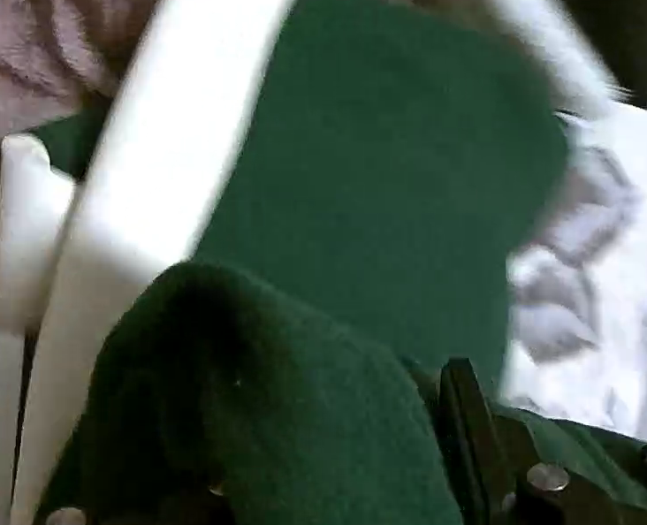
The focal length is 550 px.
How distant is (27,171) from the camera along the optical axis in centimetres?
16.1

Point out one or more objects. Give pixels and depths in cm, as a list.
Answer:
- varsity jacket (379,164): 20.9 cm

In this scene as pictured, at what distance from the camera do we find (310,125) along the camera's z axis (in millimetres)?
196

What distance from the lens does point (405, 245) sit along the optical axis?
0.217 metres

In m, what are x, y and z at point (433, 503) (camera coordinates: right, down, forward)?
(0.017, 0.039, 0.079)

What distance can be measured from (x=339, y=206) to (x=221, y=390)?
4.62 inches

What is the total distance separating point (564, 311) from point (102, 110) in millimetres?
362

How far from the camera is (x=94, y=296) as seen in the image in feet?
0.518

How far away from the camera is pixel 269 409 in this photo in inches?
3.39

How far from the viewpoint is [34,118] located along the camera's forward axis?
0.168 meters

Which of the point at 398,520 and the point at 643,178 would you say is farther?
the point at 643,178

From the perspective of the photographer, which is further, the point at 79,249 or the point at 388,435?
the point at 79,249

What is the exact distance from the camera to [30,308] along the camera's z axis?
0.169 meters

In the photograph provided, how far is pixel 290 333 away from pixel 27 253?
117mm

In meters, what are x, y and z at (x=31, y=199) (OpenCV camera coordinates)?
(-0.099, -0.019, 0.162)

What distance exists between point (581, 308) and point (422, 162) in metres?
0.278

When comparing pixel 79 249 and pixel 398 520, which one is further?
pixel 79 249

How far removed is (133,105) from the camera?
16.5 centimetres
